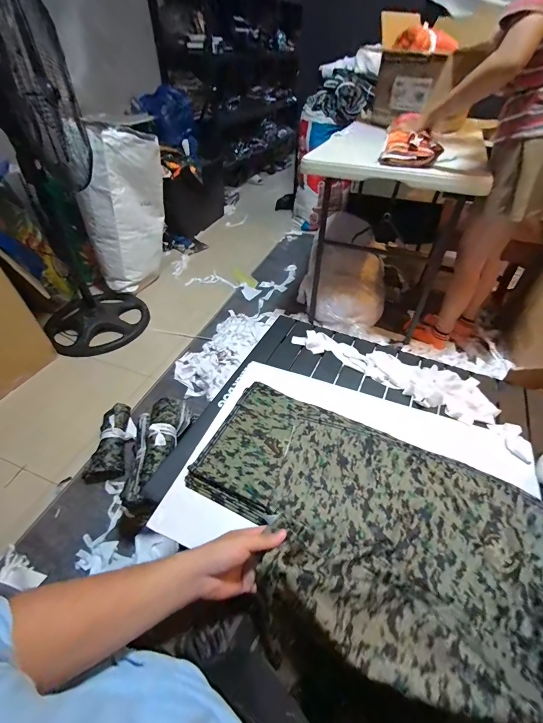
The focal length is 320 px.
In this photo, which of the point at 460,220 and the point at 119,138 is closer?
the point at 460,220

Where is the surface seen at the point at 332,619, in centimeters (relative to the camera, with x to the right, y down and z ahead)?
(7.8, 33.2, 41.4)

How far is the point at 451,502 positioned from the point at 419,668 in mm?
248

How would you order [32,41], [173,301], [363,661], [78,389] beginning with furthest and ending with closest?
[173,301], [78,389], [32,41], [363,661]

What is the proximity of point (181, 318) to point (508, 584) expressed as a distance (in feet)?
5.941

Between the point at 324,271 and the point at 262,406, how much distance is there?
136.0 centimetres

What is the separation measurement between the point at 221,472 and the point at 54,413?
1.038 m

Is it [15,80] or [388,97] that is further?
[388,97]

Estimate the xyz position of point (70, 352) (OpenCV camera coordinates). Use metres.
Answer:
(-1.052, -0.045, 1.683)

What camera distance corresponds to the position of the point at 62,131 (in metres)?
1.198

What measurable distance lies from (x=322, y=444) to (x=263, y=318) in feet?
3.897

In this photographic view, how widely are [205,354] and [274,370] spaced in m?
0.783

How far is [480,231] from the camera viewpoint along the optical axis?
119.3cm

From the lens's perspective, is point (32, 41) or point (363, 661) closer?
point (363, 661)

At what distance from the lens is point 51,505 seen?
1034mm

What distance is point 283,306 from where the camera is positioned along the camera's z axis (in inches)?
71.25

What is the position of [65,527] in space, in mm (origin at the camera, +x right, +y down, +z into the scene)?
(-636, 515, 993)

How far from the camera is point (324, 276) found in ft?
6.164

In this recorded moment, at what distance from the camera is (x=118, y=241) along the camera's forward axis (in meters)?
1.706

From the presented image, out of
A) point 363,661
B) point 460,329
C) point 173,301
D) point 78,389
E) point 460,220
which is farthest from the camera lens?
point 173,301

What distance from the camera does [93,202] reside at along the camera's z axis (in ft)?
5.032

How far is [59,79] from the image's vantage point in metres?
1.032

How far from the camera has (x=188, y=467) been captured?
0.602m
